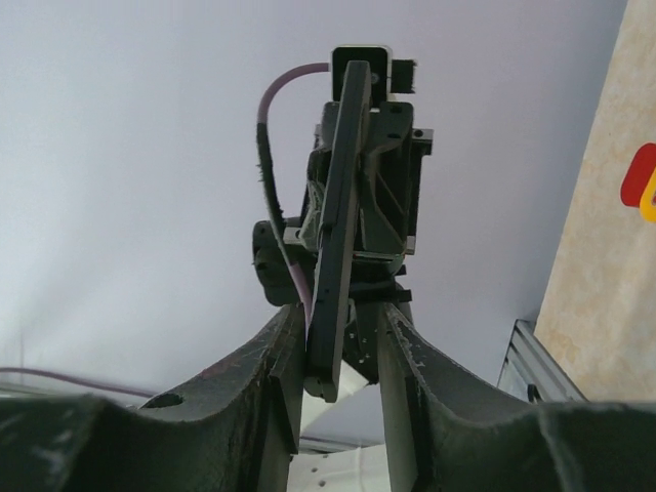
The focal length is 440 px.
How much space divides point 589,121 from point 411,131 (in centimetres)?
50.4

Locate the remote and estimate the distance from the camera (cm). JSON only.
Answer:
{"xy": [342, 185], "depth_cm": 16.8}

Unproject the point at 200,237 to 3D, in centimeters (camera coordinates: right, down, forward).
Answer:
(-20.5, -1.4, 72.8)

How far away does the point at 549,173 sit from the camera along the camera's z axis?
0.650 meters

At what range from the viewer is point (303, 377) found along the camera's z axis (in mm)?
133

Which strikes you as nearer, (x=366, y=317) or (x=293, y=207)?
(x=366, y=317)

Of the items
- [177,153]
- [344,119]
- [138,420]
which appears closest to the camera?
[138,420]

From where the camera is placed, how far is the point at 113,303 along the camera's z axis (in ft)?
2.539

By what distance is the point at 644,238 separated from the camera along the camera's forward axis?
437 mm

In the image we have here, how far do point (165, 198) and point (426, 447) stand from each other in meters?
0.718

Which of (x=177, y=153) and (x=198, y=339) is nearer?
(x=177, y=153)

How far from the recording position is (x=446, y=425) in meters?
0.045

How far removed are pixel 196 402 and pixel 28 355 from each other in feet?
3.033

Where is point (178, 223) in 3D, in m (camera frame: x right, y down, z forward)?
(-0.239, -0.035, 0.726)

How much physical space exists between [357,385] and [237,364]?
299 mm

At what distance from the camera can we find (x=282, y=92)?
0.658 metres

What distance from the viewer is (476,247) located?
0.691m

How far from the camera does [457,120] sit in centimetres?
64.5
